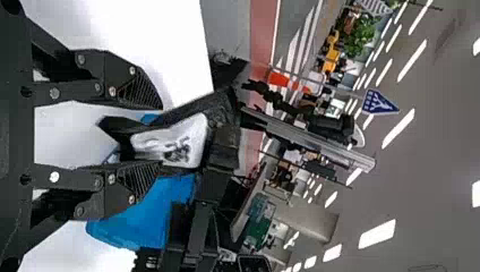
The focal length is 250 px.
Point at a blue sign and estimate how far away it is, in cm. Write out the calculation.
Location: (378, 105)
Endpoints: (363, 100), (395, 105)
Apparent size = sqrt((395 - 363)^2 + (105 - 100)^2) = 32 px
True size ≈ 43.3 cm
Depth = focal length * true size / apparent size = 250 * 43.3 / 32 = 338.3 cm
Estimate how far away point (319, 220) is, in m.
6.299
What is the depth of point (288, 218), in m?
6.519
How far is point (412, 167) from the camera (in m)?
3.909
